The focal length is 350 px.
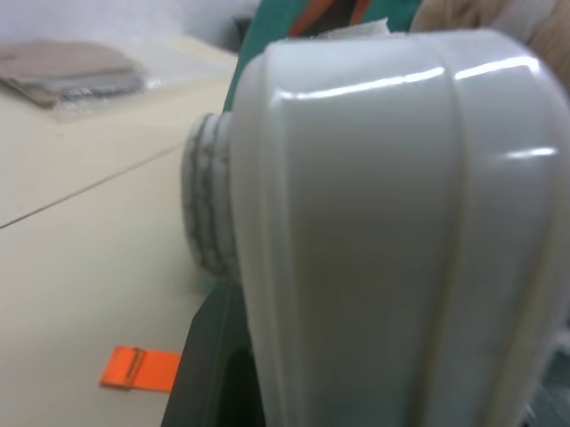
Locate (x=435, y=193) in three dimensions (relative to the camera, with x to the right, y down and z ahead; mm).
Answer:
(20, -3, 47)

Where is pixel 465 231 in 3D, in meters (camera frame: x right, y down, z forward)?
(0.024, 0.002, 0.047)

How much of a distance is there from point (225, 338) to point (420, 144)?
1.85 inches

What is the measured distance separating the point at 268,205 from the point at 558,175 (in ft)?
0.127

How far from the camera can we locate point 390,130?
0.048m

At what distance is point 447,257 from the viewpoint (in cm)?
4.8

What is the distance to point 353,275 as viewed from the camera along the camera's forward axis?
5.0 cm

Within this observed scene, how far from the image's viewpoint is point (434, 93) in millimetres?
49

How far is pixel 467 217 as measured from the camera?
4.7 centimetres

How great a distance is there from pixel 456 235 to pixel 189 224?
4.0 cm

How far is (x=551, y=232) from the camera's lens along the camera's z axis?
1.81 inches

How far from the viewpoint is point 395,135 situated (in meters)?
0.048

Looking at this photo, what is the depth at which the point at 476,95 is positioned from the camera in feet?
0.157

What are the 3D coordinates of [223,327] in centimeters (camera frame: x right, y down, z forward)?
(-1.2, 2.1, 6.6)

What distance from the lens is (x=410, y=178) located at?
0.154 feet

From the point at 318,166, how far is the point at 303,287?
1.8 cm
